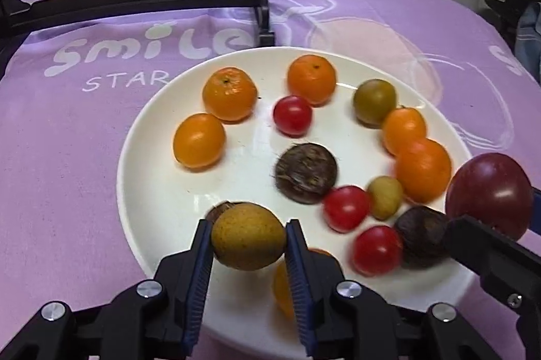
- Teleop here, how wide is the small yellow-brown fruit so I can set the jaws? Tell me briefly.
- 1.1 inches or so.
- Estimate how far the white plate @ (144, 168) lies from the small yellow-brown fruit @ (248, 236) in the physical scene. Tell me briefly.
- Approximately 4.7 inches.
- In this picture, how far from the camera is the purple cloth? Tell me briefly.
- I'd say 8.4 inches.
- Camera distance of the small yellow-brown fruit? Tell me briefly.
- 4.2 inches.
